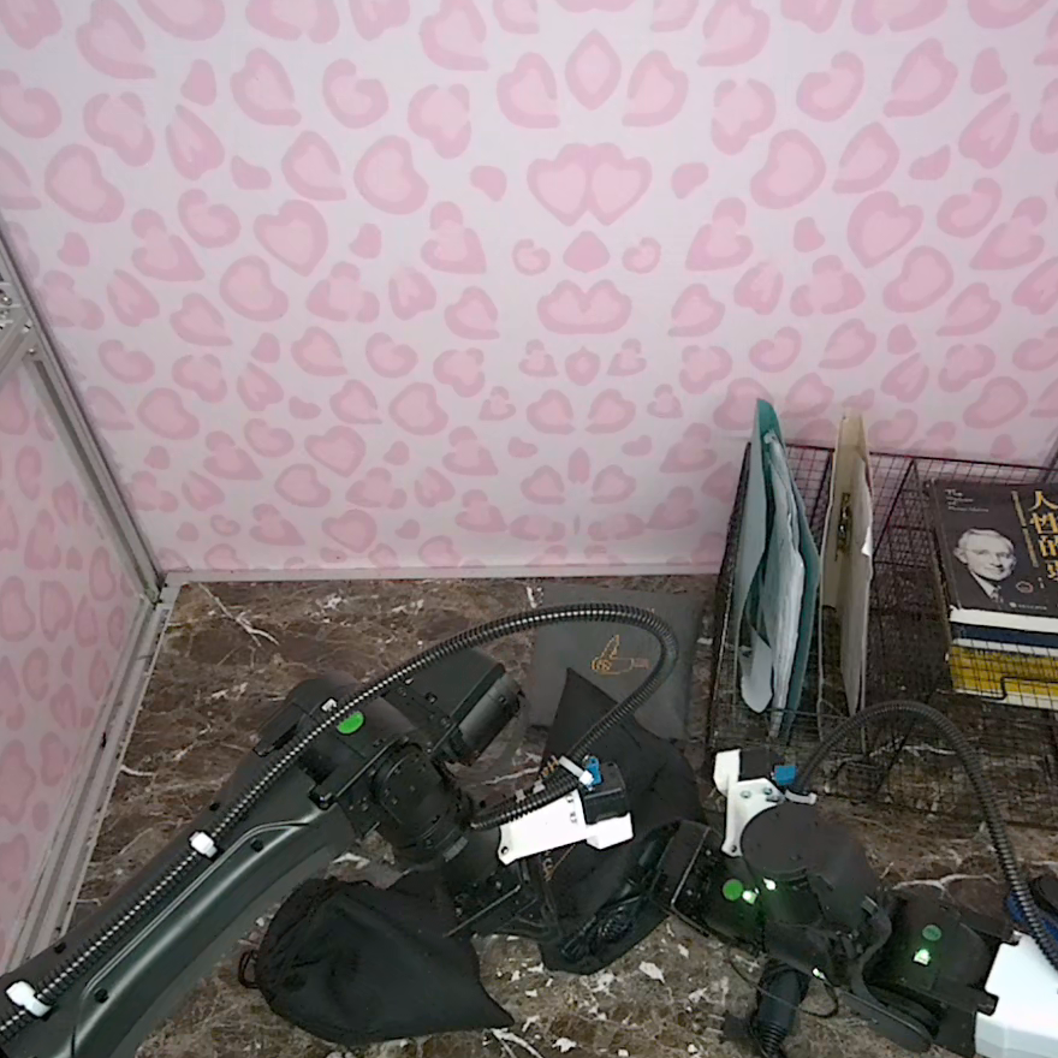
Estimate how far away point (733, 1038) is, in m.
0.84
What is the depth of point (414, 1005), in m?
0.81
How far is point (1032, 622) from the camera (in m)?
0.88
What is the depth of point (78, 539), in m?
1.13
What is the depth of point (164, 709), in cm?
110.4
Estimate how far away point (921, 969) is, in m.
0.54
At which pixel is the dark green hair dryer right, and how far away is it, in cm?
(765, 1026), 83.2 cm
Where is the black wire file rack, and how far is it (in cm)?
(946, 604), 89.4 cm
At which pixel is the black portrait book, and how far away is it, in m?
(1015, 552), 0.940 m
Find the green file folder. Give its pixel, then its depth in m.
(780, 639), 0.919 m
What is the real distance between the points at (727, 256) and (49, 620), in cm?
86.4
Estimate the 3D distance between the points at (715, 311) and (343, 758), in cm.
73.9
